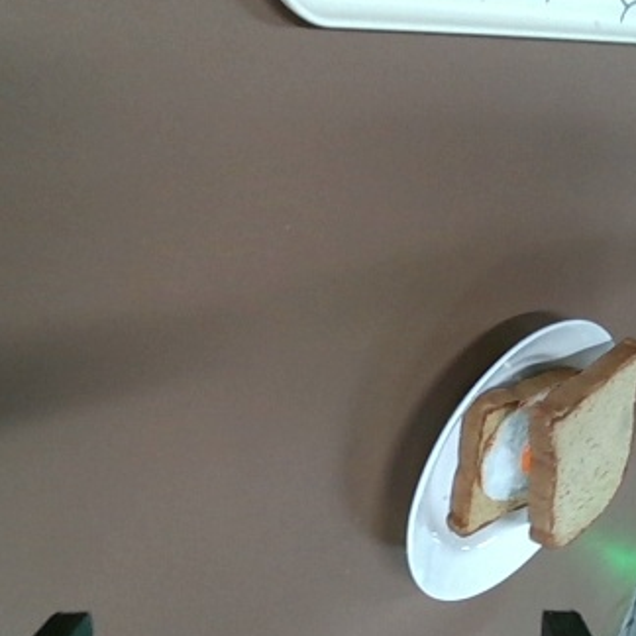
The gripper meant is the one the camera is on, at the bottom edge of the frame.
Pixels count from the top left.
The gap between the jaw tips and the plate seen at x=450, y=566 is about 408 millimetres.
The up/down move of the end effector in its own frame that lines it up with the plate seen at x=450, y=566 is 136 millimetres down.
